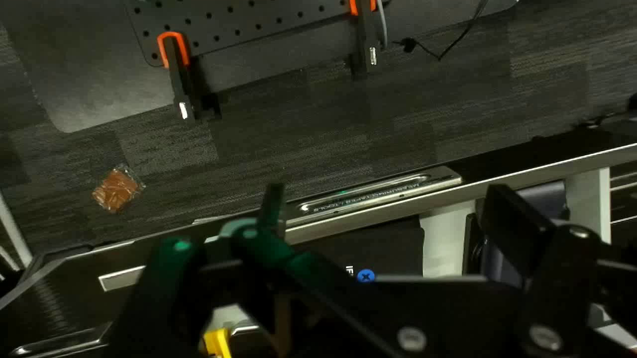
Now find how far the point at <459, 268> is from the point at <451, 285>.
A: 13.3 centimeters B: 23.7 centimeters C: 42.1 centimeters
C
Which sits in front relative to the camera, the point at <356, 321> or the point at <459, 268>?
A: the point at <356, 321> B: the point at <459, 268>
A
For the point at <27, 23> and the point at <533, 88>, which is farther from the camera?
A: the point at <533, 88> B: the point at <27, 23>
A
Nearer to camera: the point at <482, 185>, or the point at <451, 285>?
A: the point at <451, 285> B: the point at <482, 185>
A
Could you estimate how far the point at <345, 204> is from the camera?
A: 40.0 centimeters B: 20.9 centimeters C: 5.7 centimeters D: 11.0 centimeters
A
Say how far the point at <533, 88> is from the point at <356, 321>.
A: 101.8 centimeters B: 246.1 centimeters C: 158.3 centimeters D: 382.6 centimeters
C
